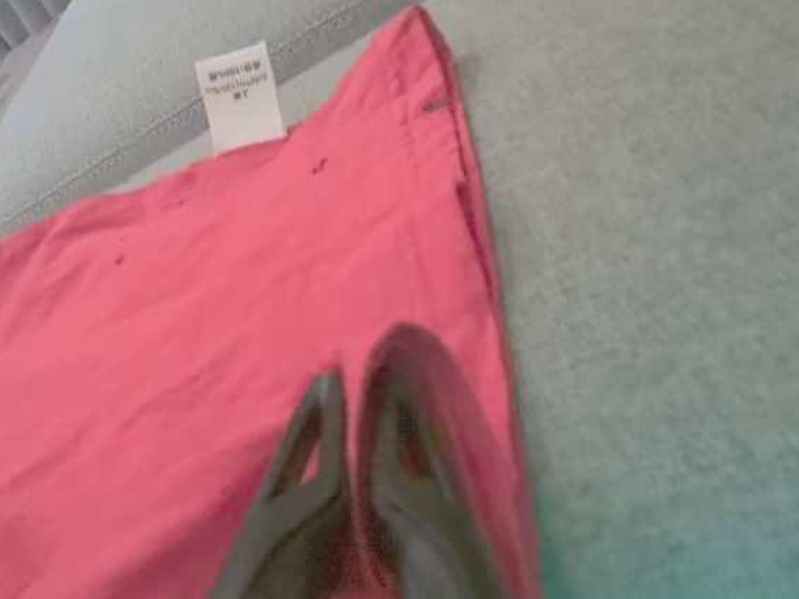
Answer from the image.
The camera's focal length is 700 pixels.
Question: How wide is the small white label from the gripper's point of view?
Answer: Close to 25 mm.

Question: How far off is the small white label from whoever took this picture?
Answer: 236 mm or so.

